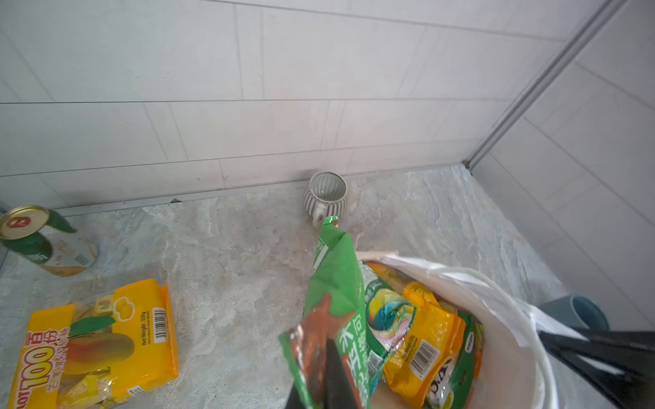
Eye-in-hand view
How far into the scene is pixel (481, 39), counting from the camera (inches)? Roughly is fine. I'd estimate 18 in.
How far into the scene is pixel (83, 329), counting from the camera (inches)? Roughly is fine. I'd estimate 12 in.
How far into the scene is pixel (563, 230), counting from the camera (inches)? Roughly is fine. I'd estimate 23 in.
How far into the scene is pixel (222, 273), counting from the camera (inches)? Roughly is fine. I'd estimate 17 in.
How far into the scene is pixel (422, 365), counting from the camera (inches)? Roughly is fine. I'd estimate 12 in.
How far into the scene is pixel (448, 246), counting from the camera (inches)? Roughly is fine. I'd estimate 22 in.
What's the depth of pixel (61, 250) in this frame (inches)? Roughly is fine. About 13 in.
